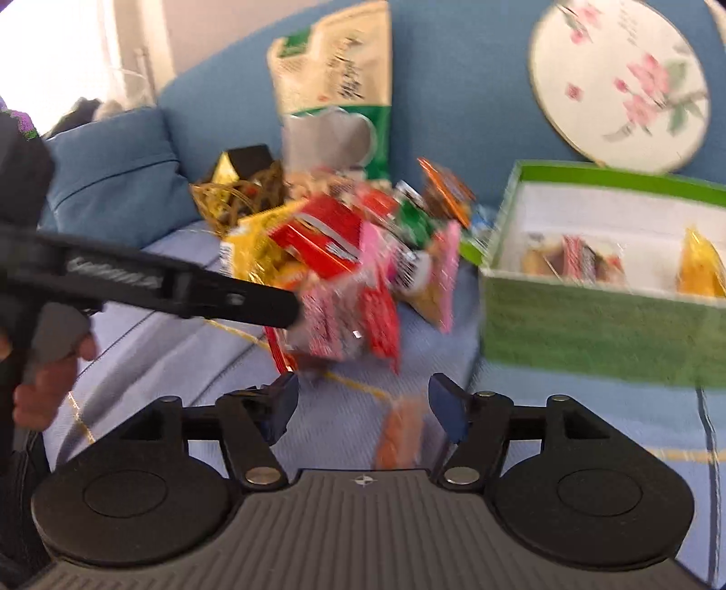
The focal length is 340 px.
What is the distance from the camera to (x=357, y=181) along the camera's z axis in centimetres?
37.0

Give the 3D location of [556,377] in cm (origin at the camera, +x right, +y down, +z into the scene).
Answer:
(11.2, 4.8, 17.3)

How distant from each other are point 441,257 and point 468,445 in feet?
0.582

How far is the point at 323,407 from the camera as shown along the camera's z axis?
0.190 metres

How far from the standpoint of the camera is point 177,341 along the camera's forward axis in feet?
0.851

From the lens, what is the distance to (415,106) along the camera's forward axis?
0.350 metres

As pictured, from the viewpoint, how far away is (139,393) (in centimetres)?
20.9

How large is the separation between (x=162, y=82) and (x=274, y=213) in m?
0.749

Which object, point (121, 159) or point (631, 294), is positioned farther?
point (121, 159)

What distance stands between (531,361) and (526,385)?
0.015m

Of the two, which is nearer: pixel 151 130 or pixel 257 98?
pixel 257 98

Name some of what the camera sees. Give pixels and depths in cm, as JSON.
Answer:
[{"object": "green box", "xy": [604, 327], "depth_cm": 14.5}, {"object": "small orange snack packet", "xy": [399, 436], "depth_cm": 15.7}]

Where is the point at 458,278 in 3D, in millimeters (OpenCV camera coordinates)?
(75, -14, 272)

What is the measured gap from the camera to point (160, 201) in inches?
20.39

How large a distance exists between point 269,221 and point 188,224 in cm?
35.6

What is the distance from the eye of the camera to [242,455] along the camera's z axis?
62 millimetres

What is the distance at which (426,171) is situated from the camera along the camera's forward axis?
276 mm

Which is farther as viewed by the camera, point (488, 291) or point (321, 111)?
point (321, 111)
